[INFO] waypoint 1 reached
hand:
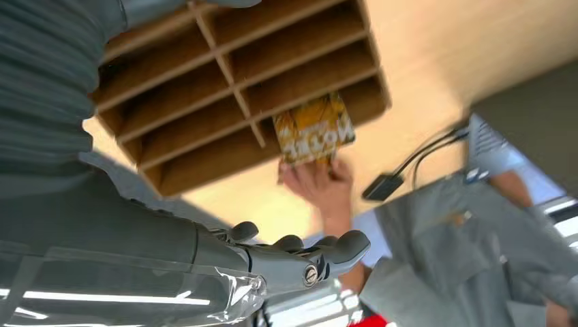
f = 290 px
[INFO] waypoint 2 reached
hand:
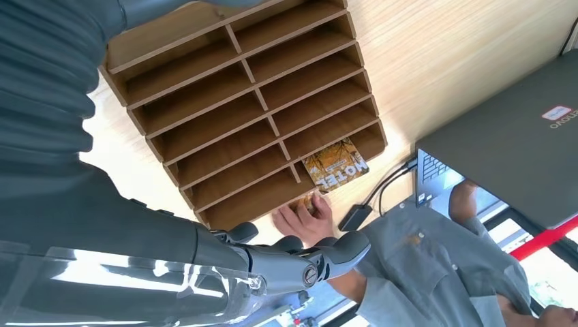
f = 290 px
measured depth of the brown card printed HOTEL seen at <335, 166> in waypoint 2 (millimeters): 296
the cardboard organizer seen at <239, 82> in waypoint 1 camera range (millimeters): 211
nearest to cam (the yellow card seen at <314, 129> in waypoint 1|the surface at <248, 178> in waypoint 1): yellow card seen at <314, 129> in waypoint 1
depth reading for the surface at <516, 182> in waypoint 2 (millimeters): 410
